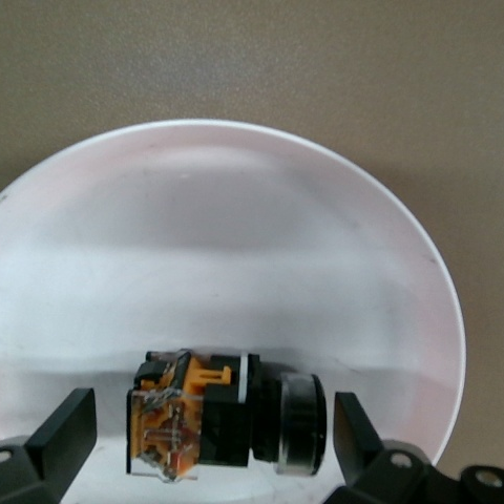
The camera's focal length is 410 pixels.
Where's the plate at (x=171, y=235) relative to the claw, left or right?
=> left
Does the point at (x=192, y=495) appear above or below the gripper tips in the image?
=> below
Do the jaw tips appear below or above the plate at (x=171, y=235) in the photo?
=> below
